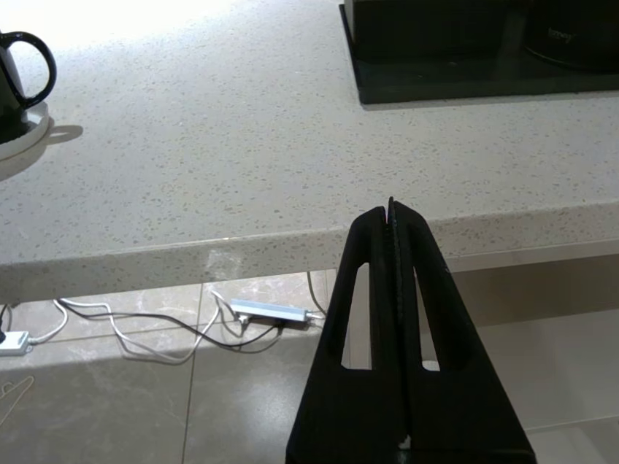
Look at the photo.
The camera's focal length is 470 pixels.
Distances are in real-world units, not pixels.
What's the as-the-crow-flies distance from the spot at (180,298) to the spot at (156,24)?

~941 millimeters.

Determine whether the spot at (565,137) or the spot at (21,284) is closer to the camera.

The spot at (21,284).

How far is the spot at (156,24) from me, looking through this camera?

~637 millimeters.

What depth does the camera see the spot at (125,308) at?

~1427 millimeters.

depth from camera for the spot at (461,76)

~457 millimeters.

